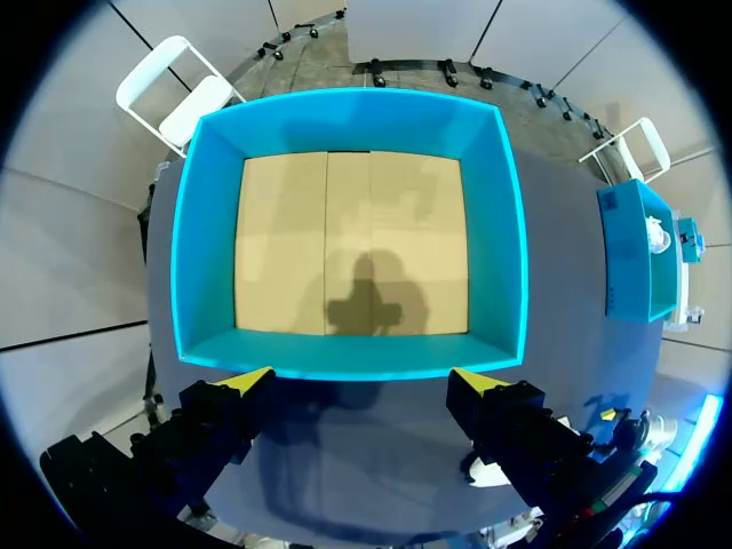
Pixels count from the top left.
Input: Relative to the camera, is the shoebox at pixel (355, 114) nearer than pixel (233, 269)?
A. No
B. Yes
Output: B. Yes
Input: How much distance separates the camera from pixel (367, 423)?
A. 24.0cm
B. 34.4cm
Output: B. 34.4cm
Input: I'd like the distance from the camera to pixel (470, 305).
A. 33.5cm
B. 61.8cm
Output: A. 33.5cm
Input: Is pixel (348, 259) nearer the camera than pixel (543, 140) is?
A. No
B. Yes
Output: B. Yes
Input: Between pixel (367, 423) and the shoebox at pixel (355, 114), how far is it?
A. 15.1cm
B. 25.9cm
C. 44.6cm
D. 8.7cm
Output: C. 44.6cm
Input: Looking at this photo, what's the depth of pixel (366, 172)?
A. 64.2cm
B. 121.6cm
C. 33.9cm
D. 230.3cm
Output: C. 33.9cm
